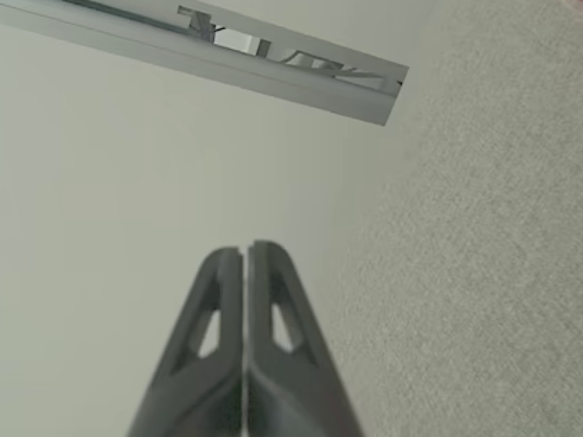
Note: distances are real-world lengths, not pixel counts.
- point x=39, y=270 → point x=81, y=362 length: 132 millimetres.
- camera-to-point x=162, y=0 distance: 677 millimetres.
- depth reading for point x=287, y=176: 761 millimetres.
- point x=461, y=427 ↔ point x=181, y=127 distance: 531 millimetres.
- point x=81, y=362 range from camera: 822 millimetres.
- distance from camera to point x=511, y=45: 302 millimetres.
